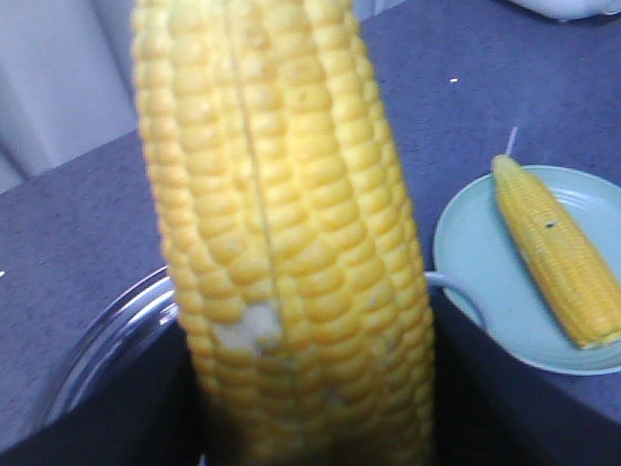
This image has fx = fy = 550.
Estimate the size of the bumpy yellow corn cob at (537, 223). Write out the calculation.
Physical size ≈ 18.2 cm
Edge pixels: (495, 157), (614, 340)
Size in pixels = sqrt((614 - 495)^2 + (340 - 157)^2) = 218 px
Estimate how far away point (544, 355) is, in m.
0.414
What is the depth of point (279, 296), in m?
0.085
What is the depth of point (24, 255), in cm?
52.8
